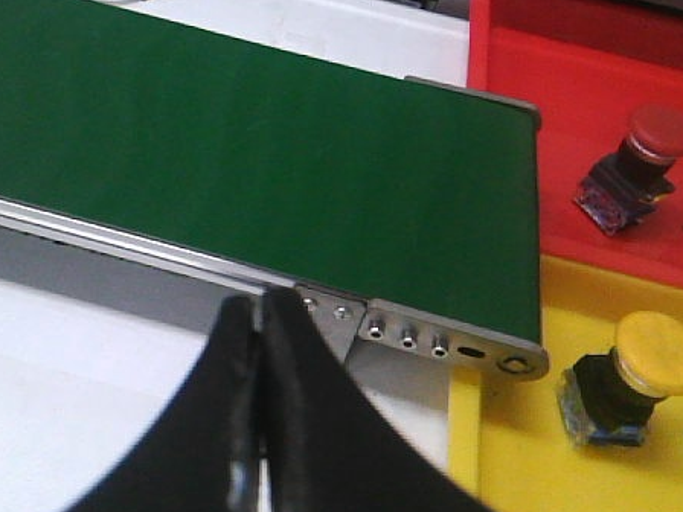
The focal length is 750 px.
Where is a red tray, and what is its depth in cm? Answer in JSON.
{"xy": [564, 80], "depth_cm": 55.2}
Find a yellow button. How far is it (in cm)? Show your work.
Position in the image: (641, 368)
Opposite edges: (653, 312), (666, 396)
Apparent span = sqrt((666 - 653)^2 + (396 - 312)^2) = 85 px
Physical span ≈ 3.6 cm
Depth = focal length * physical span / apparent span = 750 * 3.6 / 85 = 31.8 cm
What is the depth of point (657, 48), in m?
0.565
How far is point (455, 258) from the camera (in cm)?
34.9
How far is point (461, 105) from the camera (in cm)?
41.7
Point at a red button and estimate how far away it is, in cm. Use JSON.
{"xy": [645, 140], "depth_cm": 40.8}
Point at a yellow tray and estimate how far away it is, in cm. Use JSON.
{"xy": [503, 447], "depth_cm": 36.2}
